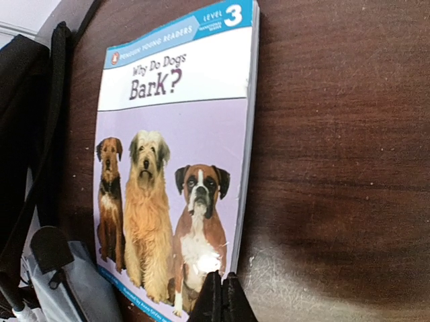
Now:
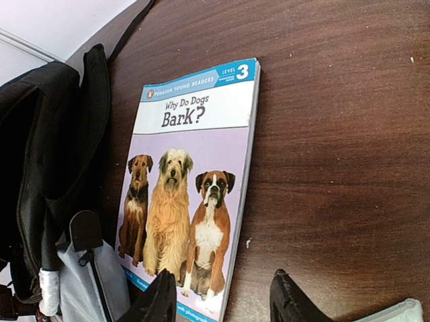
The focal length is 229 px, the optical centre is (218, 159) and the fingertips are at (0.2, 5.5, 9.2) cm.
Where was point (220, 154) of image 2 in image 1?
[207, 139]
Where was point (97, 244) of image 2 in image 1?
[67, 261]
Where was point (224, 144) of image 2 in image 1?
[211, 124]
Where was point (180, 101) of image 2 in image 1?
[150, 64]
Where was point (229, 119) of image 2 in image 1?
[217, 85]
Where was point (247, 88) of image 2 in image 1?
[242, 37]
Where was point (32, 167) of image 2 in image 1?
out of view
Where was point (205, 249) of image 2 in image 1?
[195, 268]
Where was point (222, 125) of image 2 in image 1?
[207, 95]
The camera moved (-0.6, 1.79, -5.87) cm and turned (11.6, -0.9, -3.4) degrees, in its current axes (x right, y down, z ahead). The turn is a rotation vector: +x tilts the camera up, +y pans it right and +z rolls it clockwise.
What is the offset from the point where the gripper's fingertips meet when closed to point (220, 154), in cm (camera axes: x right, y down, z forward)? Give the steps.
Match in image 1: (207, 139)
Lens distortion: small
With the camera's turn undone = (207, 139) rotated by (-11.6, 0.9, 3.4) degrees = (210, 185)
Parallax in y = 185 - 154 = 31 px
Pixels from centre = 185 - 159 = 26 px
Depth = (focal length * move down - pixels from centre * move ahead) / parallax = (229 * 1.79 - 26 * (-5.87)) / 31 = (409.91 - (-152.62)) / 31 = 562.53 / 31 = 18.1 cm
Right of the camera = (x - centre x) * depth / focal length = (220 - 218) * 18.1 / 229 = 0.2 cm
Down from the camera = (y - centre y) * depth / focal length = (154 - 159) * 18.1 / 229 = -0.4 cm
Offset = (right, down, depth) - fingertips = (0.2, -0.4, 18.1) - (0.2, 5.5, 9.2) = (0.0, -5.9, 8.9) cm
Between the fingers? no
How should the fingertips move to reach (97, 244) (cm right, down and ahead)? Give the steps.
Match in image 1: (67, 261)
Lens distortion: too large to triangulate
Estimated depth ~ 18.3 cm
Right of the camera ~ -11.3 cm
Down from the camera ~ 8.0 cm
Offset = (right, down, depth) - fingertips = (-11.3, 8.0, 18.3) - (0.2, 5.5, 9.2) = (-11.5, 2.5, 9.1) cm
Between the fingers? no
